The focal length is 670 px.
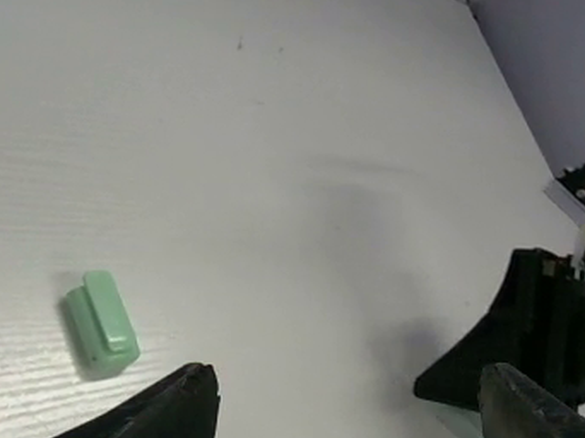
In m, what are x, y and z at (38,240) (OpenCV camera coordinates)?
(-0.118, 0.011, 0.331)

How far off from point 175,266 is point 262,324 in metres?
0.060

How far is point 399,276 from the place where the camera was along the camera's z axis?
0.495 metres

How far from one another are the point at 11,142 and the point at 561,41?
740 millimetres

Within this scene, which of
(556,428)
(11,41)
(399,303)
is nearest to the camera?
(556,428)

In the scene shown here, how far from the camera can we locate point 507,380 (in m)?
0.120

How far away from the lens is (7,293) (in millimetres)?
308

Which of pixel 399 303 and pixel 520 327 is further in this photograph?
pixel 399 303

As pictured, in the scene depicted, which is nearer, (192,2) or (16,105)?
(16,105)

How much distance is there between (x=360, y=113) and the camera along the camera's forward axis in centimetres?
57.9

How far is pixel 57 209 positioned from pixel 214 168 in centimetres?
11.2

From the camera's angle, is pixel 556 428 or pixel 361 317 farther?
pixel 361 317

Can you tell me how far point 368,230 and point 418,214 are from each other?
0.073 meters

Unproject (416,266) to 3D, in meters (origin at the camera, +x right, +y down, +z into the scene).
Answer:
(0.097, 0.037, 0.515)

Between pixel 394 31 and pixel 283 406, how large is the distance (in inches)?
18.35

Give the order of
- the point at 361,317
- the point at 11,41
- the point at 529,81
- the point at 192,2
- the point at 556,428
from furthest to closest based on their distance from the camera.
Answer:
the point at 529,81
the point at 192,2
the point at 361,317
the point at 11,41
the point at 556,428

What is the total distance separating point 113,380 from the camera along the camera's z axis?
0.314 metres

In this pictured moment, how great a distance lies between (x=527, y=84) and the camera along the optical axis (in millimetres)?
905

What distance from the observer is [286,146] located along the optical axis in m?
0.491

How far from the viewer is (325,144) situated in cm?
52.3

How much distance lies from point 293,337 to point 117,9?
0.236 meters

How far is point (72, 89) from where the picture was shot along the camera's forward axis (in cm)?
39.5

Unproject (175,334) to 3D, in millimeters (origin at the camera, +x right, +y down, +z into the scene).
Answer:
(-59, 60, 348)
